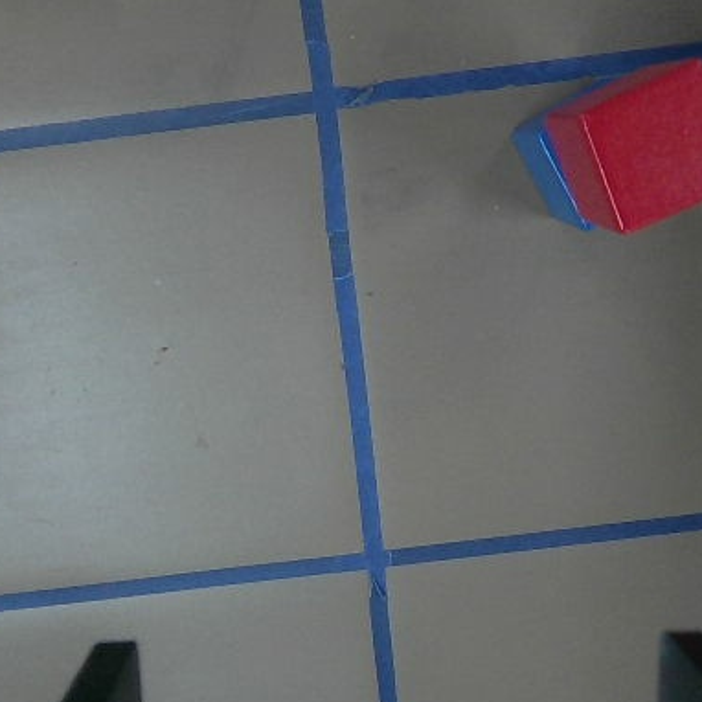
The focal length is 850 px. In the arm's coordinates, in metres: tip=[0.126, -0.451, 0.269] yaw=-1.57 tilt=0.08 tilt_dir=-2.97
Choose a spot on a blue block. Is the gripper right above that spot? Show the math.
Blue block: at (530, 136)
Spot straight below the gripper: (348, 362)
Error right in the picture ≈ 0.080 m
Error up in the picture ≈ 0.106 m
Picture right, in the arm's axes = (cos(yaw), sin(yaw)) = (cos(-1.57), sin(-1.57)) = (0.001, -1.000)
Picture up, in the arm's axes = (-sin(yaw), cos(yaw)) = (1.000, 0.001)
Move = error right × picture right + error up × picture up = 0.080 × (0.001, -1.000) + 0.106 × (1.000, 0.001) = (0.106, -0.080) m
New position = tip + move = (0.126, -0.451) + (0.106, -0.080) = (0.232, -0.531) m
Length of the move = √(0.106² + (-0.080)²) = 0.133 m
Lined up (within 0.02 m)? 0.133 ≥ 0.02, so no
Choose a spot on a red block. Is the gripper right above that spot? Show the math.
Red block: at (644, 144)
Spot straight below the gripper: (348, 362)
Error right in the picture ≈ 0.106 m
Error up in the picture ≈ 0.099 m
Picture right, in the arm's axes = (cos(yaw), sin(yaw)) = (cos(-1.57), sin(-1.57)) = (0.001, -1.000)
Picture up, in the arm's axes = (-sin(yaw), cos(yaw)) = (1.000, 0.001)
Move = error right × picture right + error up × picture up = 0.106 × (0.001, -1.000) + 0.099 × (1.000, 0.001) = (0.099, -0.106) m
New position = tip + move = (0.126, -0.451) + (0.099, -0.106) = (0.225, -0.557) m
Length of the move = √(0.099² + (-0.106)²) = 0.145 m
Lined up (within 0.02 m)? 0.145 ≥ 0.02, so no
